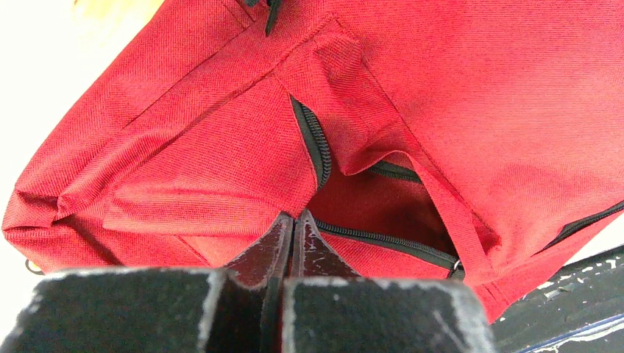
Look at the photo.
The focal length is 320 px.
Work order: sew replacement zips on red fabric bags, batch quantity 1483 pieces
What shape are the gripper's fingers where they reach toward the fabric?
Tapered, narrowing to a point

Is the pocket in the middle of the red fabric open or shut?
The pocket is open.

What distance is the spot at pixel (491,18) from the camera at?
Somewhere near 196 mm.

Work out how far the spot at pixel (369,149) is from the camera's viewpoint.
That's 215 mm.

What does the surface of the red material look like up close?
A fine woven texture

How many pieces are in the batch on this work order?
1483 pieces

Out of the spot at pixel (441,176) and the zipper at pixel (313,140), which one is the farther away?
Farther: the spot at pixel (441,176)

